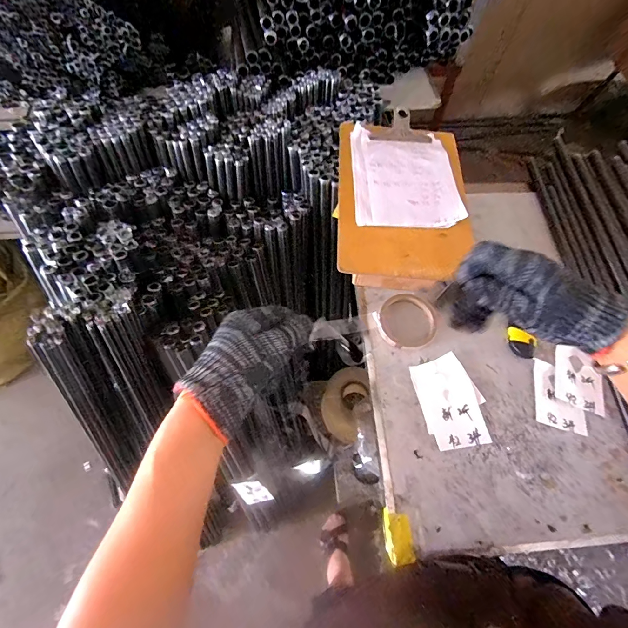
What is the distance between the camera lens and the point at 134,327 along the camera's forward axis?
571mm

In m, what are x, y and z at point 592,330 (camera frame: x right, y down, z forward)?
(0.222, 0.013, 0.284)

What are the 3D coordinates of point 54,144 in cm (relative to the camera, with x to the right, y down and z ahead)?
(-47.9, -31.3, 65.9)

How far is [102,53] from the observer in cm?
69.2

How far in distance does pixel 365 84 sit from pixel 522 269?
640mm

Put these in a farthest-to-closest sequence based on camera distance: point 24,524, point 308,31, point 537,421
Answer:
point 24,524
point 308,31
point 537,421

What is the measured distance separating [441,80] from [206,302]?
0.795 m

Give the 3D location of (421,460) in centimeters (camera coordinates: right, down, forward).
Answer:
(14.6, 19.9, 48.5)

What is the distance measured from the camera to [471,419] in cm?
50.8

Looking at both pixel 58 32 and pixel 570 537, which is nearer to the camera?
pixel 570 537

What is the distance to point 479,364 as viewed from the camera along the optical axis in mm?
543

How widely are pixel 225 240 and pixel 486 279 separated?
20.85 inches

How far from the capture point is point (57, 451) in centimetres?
127.8

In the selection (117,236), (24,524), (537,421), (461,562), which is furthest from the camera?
(24,524)

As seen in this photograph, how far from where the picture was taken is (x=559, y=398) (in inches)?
20.60

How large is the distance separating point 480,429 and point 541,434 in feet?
0.287

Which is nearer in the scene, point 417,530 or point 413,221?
point 417,530

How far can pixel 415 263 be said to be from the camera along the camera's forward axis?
0.487 metres

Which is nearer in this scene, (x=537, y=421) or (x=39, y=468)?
(x=537, y=421)

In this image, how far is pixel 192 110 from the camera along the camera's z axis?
0.704 meters

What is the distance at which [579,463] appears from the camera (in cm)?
49.2

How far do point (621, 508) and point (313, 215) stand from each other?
67.2 centimetres

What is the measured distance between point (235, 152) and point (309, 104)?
18.8 cm
